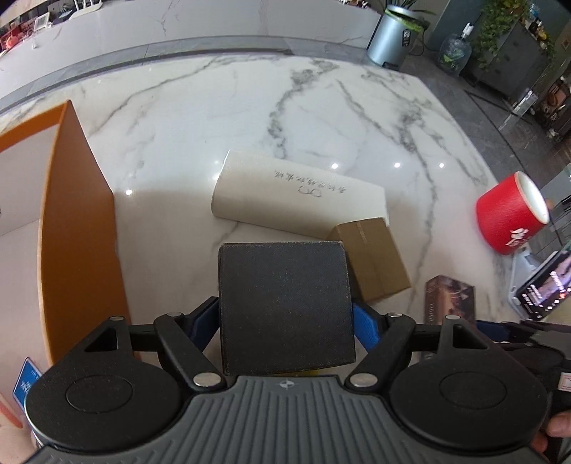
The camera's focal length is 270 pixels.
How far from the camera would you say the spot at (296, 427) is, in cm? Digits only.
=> 4.6
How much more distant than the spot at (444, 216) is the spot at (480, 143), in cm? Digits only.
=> 97.0
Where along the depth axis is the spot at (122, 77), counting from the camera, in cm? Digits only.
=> 30.6
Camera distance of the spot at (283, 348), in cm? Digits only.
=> 11.0
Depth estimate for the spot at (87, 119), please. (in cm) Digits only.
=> 25.7
